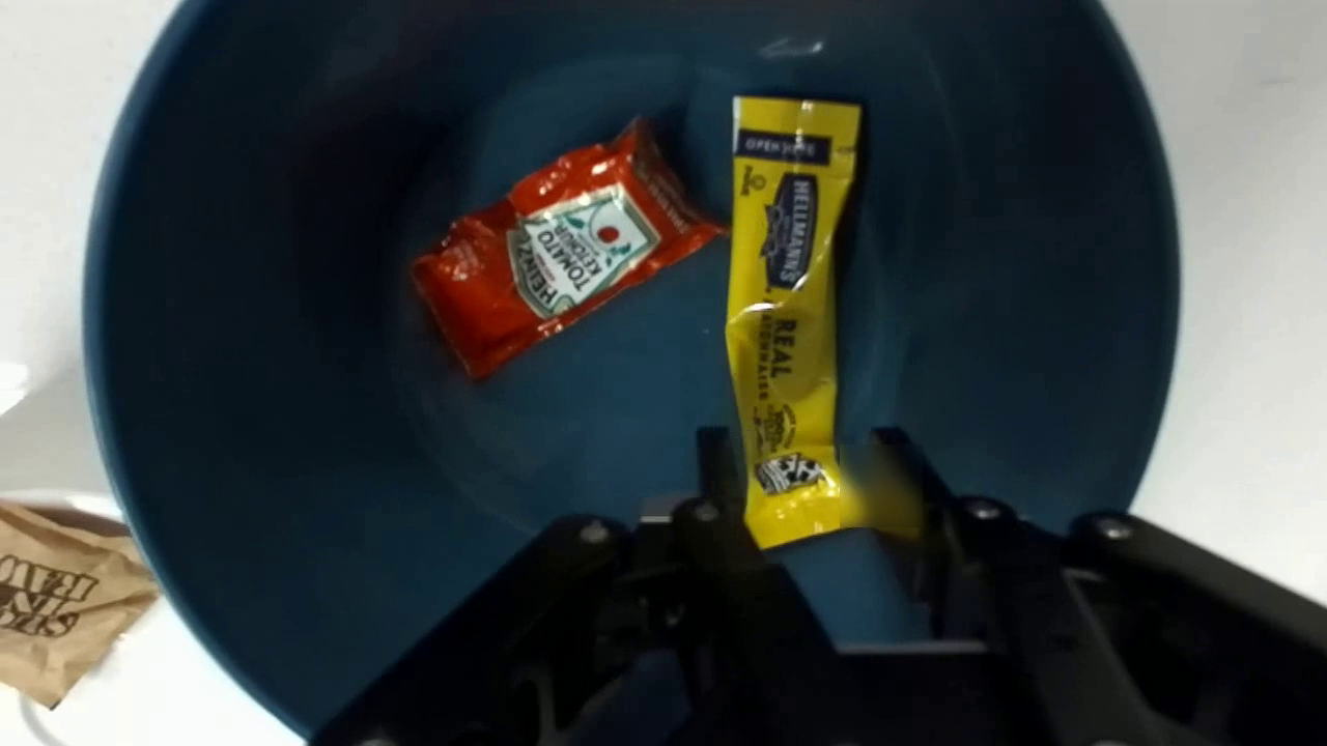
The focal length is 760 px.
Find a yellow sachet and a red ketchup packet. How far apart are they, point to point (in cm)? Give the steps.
Yellow sachet: at (786, 310), depth ~ 17.9 cm
Red ketchup packet: at (564, 248), depth ~ 16.9 cm
Difference across the image ~ 5.2 cm
Depth difference = 17.9 - 16.9 = 1.0 cm
Straight-line distance = sqrt(difference across the image**2 + depth difference**2) = sqrt(5.2**2 + 1.0**2) = 5.3 cm
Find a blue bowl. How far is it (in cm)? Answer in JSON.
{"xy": [1016, 259], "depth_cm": 16.0}
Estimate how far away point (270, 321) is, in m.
0.14
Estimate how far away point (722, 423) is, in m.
0.19
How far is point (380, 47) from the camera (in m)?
0.13
